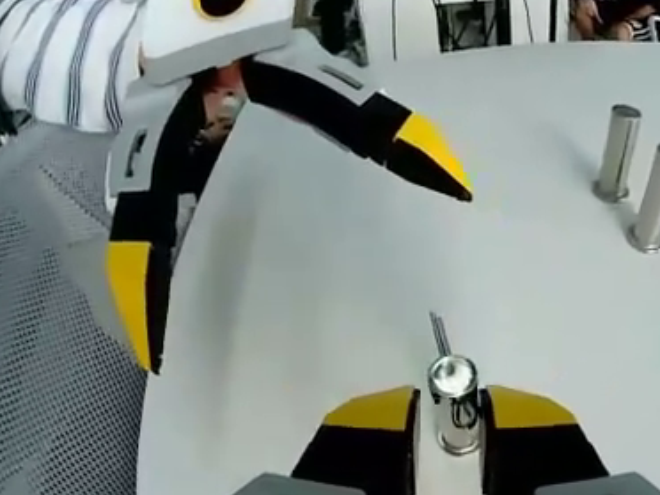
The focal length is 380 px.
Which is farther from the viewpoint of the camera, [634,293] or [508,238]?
[508,238]

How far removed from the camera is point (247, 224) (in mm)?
283

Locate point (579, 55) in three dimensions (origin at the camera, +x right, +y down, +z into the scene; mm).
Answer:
(339, -277, 398)

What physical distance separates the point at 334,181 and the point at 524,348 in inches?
7.58

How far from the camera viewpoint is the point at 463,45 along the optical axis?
212.6 cm

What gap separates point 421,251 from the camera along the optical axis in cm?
21.5

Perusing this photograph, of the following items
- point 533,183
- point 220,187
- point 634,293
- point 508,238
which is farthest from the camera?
point 220,187

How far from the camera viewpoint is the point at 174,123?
0.516ft

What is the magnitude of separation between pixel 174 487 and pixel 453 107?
1.250 feet

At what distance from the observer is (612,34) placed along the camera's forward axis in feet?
4.431

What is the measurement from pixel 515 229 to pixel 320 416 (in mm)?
152

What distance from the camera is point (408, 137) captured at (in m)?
0.165

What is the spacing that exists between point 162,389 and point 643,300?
267 mm

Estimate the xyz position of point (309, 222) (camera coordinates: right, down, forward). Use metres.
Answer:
(-0.014, -0.017, 0.264)

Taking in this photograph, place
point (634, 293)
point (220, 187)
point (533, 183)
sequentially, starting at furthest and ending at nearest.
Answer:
1. point (220, 187)
2. point (533, 183)
3. point (634, 293)

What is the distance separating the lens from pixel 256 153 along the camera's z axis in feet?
1.223

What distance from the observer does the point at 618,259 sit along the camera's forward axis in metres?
0.164

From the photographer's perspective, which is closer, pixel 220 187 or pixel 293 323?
pixel 293 323

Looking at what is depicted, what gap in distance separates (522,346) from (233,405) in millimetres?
143

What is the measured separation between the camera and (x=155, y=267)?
0.439 feet

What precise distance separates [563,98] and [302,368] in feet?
1.160

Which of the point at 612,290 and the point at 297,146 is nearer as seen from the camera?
the point at 612,290

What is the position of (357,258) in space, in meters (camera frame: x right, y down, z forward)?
(0.016, 0.006, 0.225)
